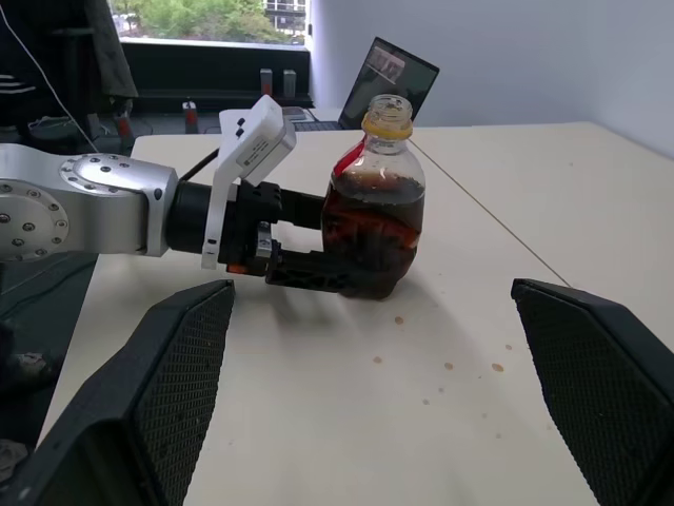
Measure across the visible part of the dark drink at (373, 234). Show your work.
Actual span ~ 6.6 cm
Edges: (323, 230), (417, 239)
Span in pixels = sqrt((417 - 323)**2 + (239 - 230)**2) = 94 px
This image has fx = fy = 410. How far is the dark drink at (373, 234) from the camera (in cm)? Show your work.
Distance from the camera = focal length * actual span / span in pixels = 410 * 6.6 / 94 = 28.8 cm
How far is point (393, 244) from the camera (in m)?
0.281
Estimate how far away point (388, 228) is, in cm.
27.3
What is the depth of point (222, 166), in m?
0.235
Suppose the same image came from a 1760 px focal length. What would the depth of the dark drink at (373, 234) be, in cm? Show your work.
Distance from the camera = focal length * actual span / span in pixels = 1760 * 6.6 / 94 = 123.6 cm
